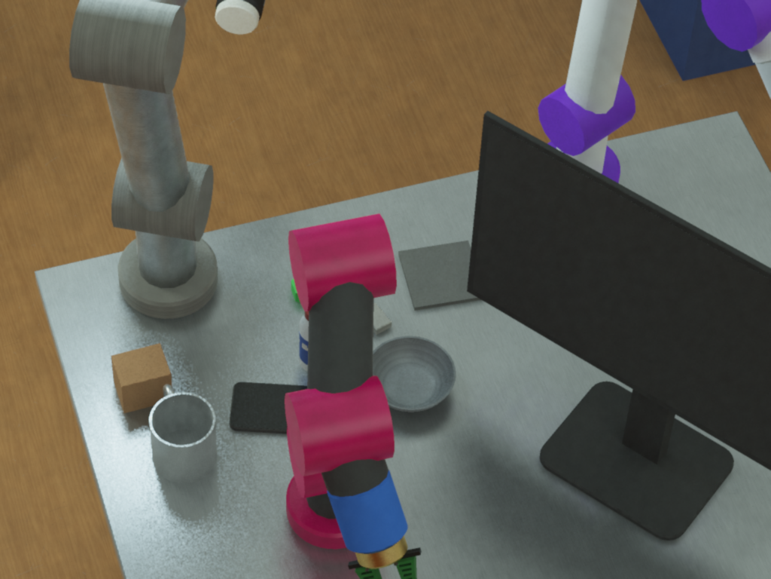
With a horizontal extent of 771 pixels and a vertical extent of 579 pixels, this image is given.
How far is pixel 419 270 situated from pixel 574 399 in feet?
0.976

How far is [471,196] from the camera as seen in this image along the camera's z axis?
3.404 m

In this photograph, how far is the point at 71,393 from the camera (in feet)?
10.407

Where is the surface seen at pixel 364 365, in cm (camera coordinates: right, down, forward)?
(-2.4, 8.3, 259.8)

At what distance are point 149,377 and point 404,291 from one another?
1.308ft

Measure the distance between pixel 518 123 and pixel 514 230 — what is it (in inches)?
61.04

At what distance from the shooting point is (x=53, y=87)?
4.499m

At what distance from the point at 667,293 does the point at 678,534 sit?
0.380 meters

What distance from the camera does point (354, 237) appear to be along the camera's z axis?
260.9 centimetres

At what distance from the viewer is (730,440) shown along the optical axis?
296.1 centimetres

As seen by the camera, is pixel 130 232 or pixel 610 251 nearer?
pixel 610 251

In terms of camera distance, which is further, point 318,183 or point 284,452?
point 318,183

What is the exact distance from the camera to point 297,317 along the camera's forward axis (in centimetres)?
326.2

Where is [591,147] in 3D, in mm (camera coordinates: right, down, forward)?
(289, -199, 3317)

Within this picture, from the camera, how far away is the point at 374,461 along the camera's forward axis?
260.0 centimetres

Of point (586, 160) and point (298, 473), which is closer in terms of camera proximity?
point (298, 473)

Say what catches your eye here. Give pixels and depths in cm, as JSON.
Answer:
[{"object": "box", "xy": [140, 377], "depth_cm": 311.6}, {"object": "bowl", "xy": [413, 372], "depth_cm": 320.5}]

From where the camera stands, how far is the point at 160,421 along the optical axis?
3.096 metres
